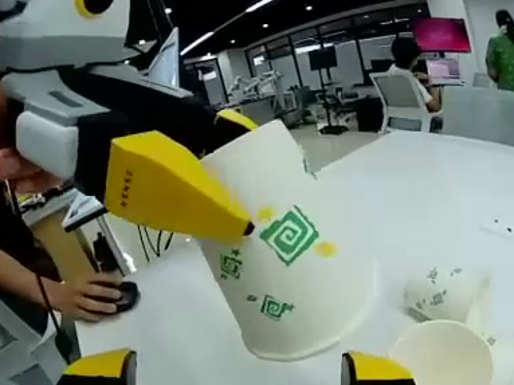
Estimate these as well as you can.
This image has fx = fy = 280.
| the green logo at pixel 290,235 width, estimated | 16 mm |
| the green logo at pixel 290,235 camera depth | 93 mm |
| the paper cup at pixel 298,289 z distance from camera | 94 mm |
